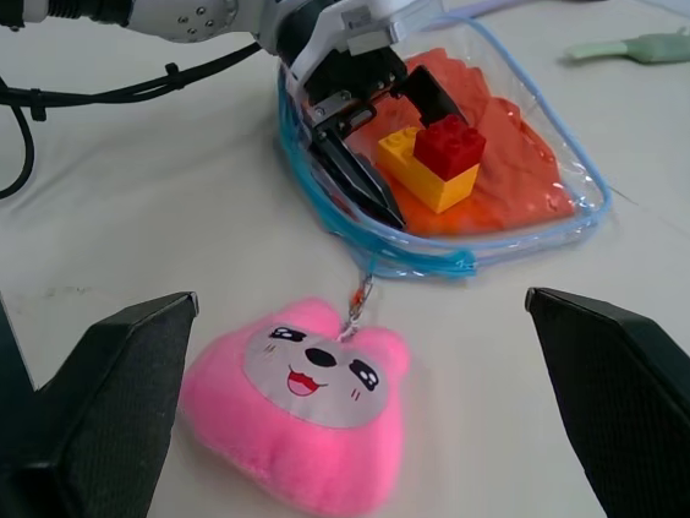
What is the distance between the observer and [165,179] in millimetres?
346

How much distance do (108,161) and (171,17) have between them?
0.13m

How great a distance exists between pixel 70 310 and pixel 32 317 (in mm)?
19

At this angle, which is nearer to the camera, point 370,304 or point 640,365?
point 640,365

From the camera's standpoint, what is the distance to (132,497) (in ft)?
0.23

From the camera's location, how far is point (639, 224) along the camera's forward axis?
34.4 centimetres

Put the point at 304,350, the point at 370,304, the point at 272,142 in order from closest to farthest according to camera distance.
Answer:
the point at 304,350 < the point at 370,304 < the point at 272,142

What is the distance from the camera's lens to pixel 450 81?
0.40m

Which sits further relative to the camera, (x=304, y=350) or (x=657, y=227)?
(x=657, y=227)

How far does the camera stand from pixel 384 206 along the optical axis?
30.4 cm

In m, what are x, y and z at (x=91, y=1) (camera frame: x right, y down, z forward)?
(-0.135, -0.137, 0.256)

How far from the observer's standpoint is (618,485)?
0.07m

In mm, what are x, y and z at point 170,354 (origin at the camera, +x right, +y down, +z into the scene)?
(-32, 17, 87)

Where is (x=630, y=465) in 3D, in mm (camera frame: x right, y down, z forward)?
(41, 30, 68)

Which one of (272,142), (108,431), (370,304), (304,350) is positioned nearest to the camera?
(108,431)

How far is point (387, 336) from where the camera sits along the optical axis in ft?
0.79

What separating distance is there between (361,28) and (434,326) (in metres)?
0.17

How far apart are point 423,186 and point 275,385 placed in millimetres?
187

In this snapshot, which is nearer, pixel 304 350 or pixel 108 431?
pixel 108 431

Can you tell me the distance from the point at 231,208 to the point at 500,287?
184mm

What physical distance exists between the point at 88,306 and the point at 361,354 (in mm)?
163

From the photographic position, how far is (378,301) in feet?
0.94

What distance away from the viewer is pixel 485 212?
32.4cm
